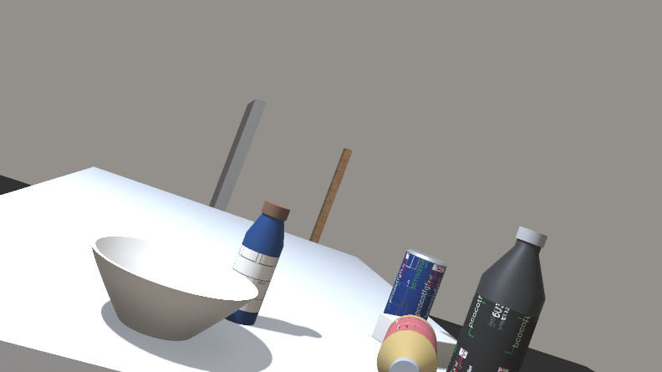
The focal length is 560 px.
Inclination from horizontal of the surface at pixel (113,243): 58 deg
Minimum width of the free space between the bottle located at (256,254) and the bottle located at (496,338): 21.2 cm
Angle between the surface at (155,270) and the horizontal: 53 deg
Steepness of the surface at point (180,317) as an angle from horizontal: 53 deg
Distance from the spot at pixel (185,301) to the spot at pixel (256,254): 15.7 cm
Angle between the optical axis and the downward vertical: 89 deg
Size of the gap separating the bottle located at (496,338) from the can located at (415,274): 21.2 cm
